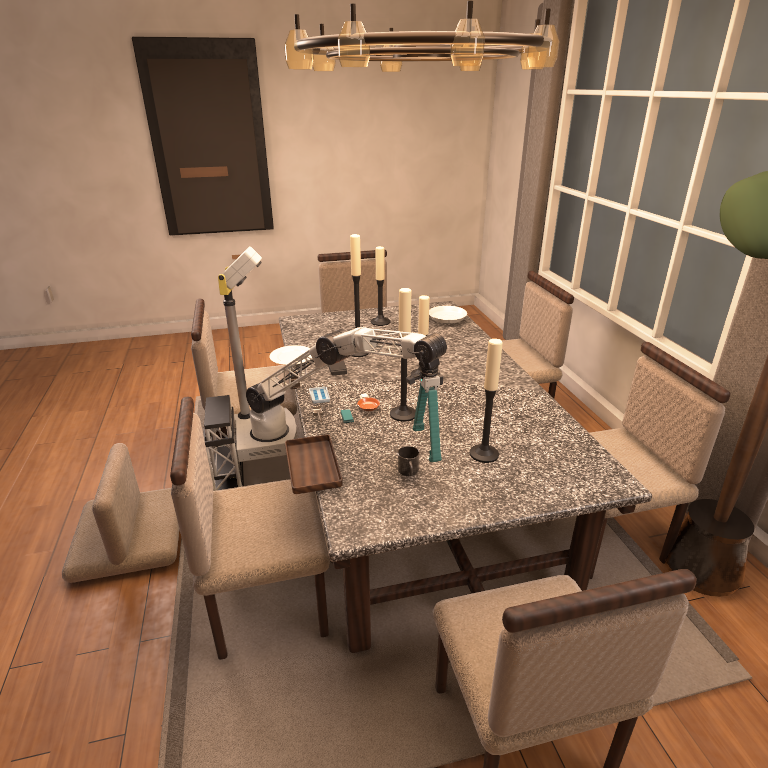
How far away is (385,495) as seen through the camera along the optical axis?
7.034 feet

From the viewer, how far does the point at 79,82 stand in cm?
439.4

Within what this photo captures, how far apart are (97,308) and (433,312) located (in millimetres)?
3403

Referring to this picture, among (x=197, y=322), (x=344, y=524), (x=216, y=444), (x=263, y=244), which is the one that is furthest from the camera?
(x=263, y=244)

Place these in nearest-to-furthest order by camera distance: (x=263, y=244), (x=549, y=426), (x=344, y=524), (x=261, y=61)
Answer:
(x=344, y=524) < (x=549, y=426) < (x=261, y=61) < (x=263, y=244)

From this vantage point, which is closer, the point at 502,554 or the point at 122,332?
the point at 502,554

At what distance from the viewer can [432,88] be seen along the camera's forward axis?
5045 millimetres

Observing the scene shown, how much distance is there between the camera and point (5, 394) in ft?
14.427

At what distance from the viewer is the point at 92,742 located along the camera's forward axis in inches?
81.43

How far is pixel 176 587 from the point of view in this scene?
8.820 feet

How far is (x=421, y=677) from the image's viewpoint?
2.274m

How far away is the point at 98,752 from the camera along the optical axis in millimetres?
2037

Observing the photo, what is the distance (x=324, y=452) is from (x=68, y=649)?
4.655 feet

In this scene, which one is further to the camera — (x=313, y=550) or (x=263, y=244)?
(x=263, y=244)

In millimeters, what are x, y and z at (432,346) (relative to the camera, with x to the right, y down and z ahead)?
(168, -130, 1906)

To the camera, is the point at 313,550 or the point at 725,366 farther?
the point at 725,366

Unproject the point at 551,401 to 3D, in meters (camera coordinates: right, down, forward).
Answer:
(0.844, 0.088, 2.769)

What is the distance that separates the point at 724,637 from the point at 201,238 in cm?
490.5

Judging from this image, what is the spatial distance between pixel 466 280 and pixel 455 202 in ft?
2.803

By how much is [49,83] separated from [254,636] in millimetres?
4492

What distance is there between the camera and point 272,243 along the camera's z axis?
5.346 m

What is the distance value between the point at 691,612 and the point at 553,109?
329.2 cm

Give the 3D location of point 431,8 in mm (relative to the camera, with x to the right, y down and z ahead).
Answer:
(410, -3241, 4746)
